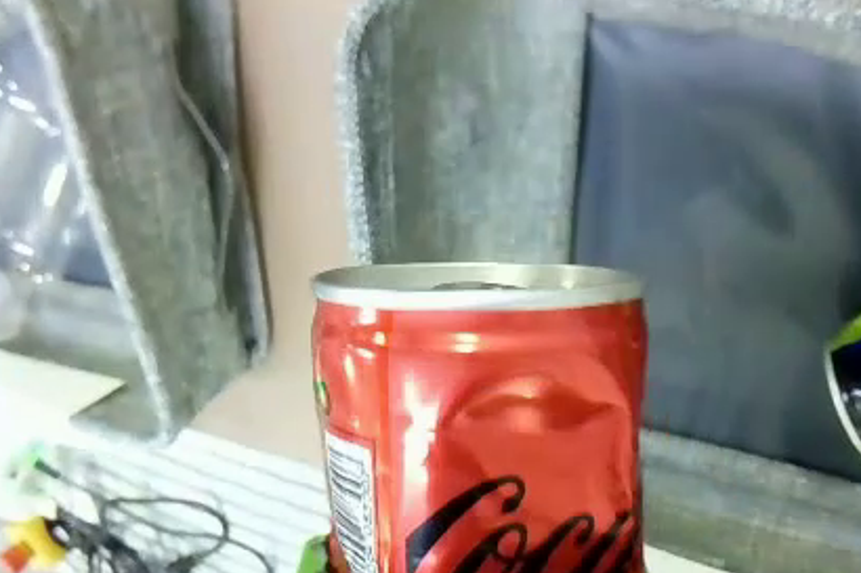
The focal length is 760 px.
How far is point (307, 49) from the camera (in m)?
0.279
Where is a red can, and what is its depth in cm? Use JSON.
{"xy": [481, 383], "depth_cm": 9.5}
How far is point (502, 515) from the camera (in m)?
0.100
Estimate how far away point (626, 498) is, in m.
0.105
